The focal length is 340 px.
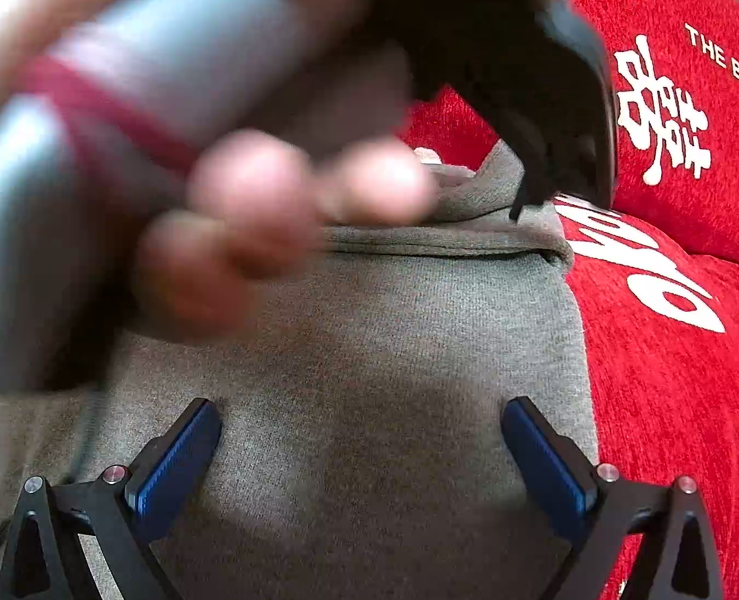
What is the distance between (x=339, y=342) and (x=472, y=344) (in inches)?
2.14

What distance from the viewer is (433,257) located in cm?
18.3

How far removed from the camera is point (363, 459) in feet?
0.325

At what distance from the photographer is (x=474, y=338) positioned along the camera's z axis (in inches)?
5.38

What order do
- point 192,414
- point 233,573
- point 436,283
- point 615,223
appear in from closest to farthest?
point 233,573 < point 192,414 < point 436,283 < point 615,223

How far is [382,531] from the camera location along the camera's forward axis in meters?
0.082

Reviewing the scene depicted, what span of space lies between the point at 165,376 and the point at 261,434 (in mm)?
52

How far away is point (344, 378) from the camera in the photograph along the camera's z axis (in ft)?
0.401

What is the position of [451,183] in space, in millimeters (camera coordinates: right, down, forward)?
(73, -104, 282)

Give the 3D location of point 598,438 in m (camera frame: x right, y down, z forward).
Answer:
(0.092, 0.055, 0.104)

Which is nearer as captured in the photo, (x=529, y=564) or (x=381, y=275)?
(x=529, y=564)

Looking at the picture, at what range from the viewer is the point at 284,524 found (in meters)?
0.083

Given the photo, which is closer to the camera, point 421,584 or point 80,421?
point 421,584

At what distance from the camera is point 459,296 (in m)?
0.156

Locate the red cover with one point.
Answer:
(697, 371)

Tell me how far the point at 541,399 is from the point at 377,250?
0.366 feet

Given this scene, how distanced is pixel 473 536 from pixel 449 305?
99mm

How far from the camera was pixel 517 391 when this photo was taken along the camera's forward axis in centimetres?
11.6
